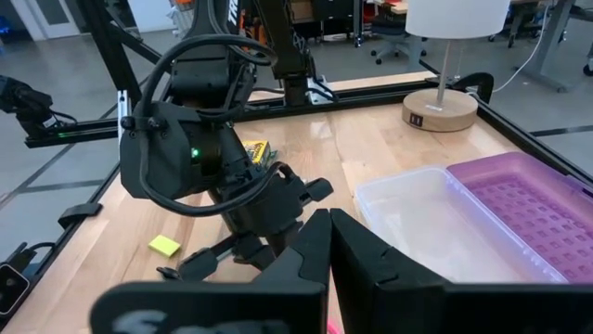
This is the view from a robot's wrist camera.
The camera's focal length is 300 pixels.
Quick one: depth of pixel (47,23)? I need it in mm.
4801
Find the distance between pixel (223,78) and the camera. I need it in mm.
279
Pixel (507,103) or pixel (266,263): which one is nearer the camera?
pixel (266,263)
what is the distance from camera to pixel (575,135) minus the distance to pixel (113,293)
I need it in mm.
1883
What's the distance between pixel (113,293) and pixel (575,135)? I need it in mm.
2634
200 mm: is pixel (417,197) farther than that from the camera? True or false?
True.
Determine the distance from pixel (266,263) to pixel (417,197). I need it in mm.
242
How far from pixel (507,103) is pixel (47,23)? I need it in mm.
6389
